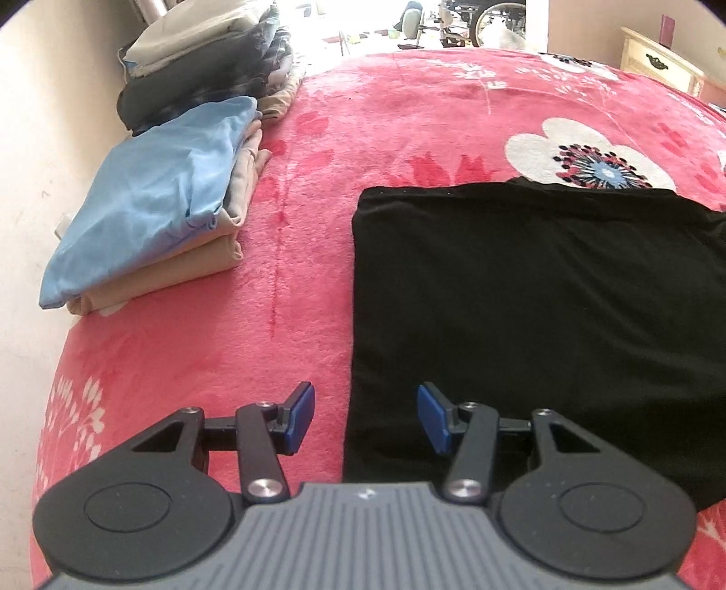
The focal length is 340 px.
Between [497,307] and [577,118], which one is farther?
[577,118]

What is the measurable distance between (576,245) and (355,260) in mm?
177

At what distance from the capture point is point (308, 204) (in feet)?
1.006

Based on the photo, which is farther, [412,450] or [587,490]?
[412,450]

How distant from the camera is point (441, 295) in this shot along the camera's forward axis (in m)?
0.217

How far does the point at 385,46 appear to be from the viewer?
198.9cm

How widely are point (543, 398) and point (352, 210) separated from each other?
0.717 feet

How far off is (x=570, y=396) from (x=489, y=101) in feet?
1.347

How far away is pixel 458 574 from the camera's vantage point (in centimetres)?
3.8

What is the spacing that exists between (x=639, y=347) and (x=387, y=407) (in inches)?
6.93

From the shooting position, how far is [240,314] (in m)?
0.244

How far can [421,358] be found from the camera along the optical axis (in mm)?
198

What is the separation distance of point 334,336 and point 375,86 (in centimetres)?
43.8

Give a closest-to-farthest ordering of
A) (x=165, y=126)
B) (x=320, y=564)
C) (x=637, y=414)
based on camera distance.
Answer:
(x=320, y=564)
(x=637, y=414)
(x=165, y=126)

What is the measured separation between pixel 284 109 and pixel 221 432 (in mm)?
461

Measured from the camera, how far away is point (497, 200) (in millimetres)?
254

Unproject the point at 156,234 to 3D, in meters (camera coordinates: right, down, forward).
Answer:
(-0.156, -0.054, 0.209)

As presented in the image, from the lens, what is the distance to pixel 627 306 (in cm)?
19.2

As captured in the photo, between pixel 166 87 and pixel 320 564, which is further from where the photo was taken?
pixel 166 87

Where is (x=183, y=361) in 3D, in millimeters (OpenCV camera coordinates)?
(-140, 40, 227)

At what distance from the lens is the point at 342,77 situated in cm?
49.3

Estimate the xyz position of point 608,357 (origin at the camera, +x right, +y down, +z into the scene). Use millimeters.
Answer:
(155, 32, 176)

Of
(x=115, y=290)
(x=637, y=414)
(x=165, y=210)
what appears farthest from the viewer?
(x=115, y=290)
